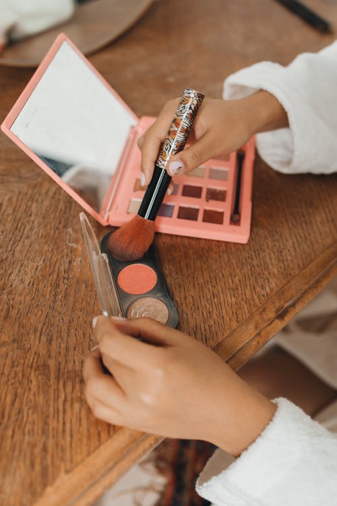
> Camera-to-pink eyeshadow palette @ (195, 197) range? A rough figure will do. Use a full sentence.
The photo places the pink eyeshadow palette @ (195, 197) at a depth of 60 cm.
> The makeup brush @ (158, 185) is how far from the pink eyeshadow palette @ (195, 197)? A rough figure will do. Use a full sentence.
The straight-line distance between the pink eyeshadow palette @ (195, 197) and the makeup brush @ (158, 185) is 6 cm.
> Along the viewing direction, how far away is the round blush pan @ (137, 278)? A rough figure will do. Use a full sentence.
The round blush pan @ (137, 278) sits 55 cm from the camera.
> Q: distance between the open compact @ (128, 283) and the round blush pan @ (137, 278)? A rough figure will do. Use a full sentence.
The vector from the open compact @ (128, 283) to the round blush pan @ (137, 278) has a length of 1 cm.
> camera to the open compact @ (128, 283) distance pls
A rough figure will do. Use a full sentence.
In this image, the depth of the open compact @ (128, 283) is roughly 54 cm.
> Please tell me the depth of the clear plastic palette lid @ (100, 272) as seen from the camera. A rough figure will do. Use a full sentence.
The depth of the clear plastic palette lid @ (100, 272) is 52 cm.
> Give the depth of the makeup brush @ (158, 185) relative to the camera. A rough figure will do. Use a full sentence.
Along the camera's viewing axis, the makeup brush @ (158, 185) is 56 cm out.
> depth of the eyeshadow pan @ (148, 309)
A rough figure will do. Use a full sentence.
The z-distance from the camera to the eyeshadow pan @ (148, 309) is 53 cm.
